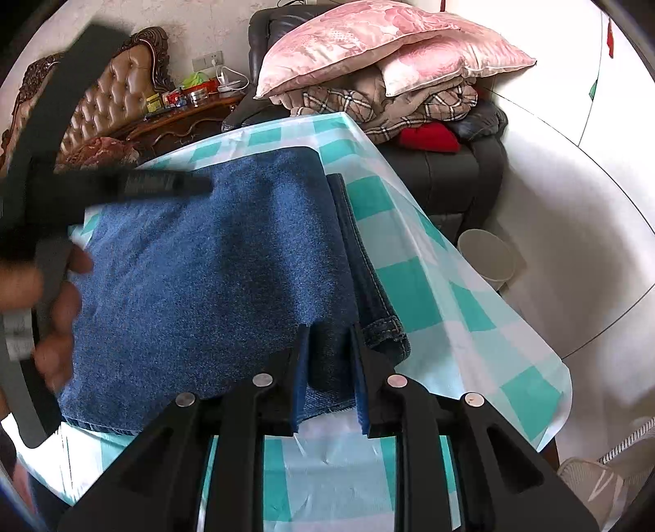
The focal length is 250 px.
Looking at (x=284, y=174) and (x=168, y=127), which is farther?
(x=168, y=127)

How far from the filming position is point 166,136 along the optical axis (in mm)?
813

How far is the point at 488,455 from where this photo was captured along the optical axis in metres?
0.043

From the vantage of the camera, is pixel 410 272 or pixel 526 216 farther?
pixel 526 216

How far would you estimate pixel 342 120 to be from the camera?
14.83 inches

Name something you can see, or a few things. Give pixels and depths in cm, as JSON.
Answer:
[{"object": "checked cloth", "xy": [393, 204], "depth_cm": 22.1}]

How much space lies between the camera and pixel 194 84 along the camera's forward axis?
869 millimetres

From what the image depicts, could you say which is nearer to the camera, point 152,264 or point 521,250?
point 152,264

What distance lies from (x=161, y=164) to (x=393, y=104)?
584 mm

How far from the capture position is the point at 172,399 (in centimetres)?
10.5

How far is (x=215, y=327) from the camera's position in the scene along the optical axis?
0.430ft

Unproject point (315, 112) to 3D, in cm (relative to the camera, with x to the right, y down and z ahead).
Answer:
(-3.4, -38.7, 53.1)

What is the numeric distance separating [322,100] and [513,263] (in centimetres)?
78.3

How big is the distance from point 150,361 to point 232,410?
3.94 inches

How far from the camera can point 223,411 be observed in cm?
6.3

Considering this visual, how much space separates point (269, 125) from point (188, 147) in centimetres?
17.1

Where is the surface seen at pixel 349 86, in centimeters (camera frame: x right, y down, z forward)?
(5.4, -51.2, 56.5)

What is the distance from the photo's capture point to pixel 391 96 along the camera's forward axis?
55.5 cm
